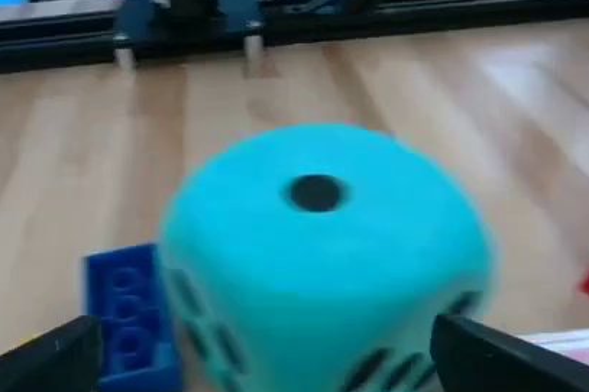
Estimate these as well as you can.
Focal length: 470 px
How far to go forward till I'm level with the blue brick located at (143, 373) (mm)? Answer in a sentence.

Projected onto the approach axis, the distance from the fingertips to the blue brick located at (143, 373) comes to 42 mm.

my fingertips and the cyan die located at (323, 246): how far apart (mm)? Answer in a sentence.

From the end effector fingertips to the cyan die located at (323, 246) it is 26 mm.

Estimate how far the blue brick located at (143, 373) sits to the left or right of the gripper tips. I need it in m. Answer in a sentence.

To be in line with the blue brick located at (143, 373), the fingertips should slide 0.041 m to the left.

